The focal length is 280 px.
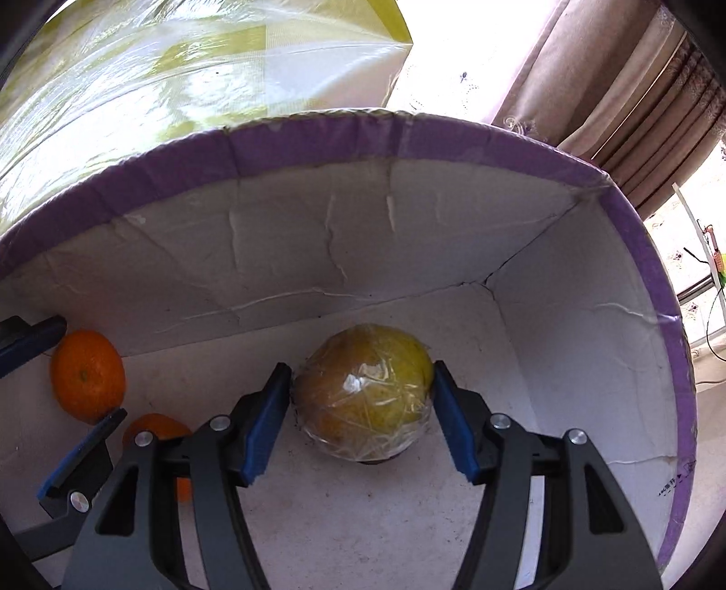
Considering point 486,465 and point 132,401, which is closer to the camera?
point 486,465

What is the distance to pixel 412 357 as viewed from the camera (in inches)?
3.88

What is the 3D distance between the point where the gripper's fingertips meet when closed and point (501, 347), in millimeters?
93

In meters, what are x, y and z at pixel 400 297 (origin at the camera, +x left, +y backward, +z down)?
(-0.021, -0.155, -0.001)

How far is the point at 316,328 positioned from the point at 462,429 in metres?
0.091

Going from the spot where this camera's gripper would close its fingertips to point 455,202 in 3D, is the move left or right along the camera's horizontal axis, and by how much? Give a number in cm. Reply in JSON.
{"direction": "right", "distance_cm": 2.6}

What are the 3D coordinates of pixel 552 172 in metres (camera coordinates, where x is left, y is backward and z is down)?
(-0.060, -0.066, -0.040)

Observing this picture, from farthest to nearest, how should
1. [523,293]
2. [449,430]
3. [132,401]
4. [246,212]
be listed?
1. [523,293]
2. [132,401]
3. [449,430]
4. [246,212]

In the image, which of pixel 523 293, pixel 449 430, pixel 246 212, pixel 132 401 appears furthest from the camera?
pixel 523 293

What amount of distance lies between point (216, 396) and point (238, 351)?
2.6cm

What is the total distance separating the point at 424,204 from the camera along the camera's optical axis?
0.242ft

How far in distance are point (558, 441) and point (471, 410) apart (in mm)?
32

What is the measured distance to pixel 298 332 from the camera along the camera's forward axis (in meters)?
0.140

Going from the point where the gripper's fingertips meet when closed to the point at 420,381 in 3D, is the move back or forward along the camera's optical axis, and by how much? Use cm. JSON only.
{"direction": "back", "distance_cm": 3.4}

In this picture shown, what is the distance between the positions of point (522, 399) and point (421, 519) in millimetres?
96

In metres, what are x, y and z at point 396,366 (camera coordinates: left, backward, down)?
(-0.012, -0.093, 0.023)

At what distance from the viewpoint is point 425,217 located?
3.19 inches

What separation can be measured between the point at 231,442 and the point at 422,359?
0.238 feet

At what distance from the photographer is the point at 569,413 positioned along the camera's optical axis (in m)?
0.126

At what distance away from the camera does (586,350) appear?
0.114m

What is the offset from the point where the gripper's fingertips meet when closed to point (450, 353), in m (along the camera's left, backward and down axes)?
(-0.050, -0.024, -0.005)

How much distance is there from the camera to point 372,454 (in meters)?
0.085

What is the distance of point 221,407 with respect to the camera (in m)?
0.118

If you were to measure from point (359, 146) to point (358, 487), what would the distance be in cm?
14.1

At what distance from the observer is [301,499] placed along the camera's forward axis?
109 mm

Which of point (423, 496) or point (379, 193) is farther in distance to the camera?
point (423, 496)

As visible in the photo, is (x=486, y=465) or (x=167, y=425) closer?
(x=486, y=465)
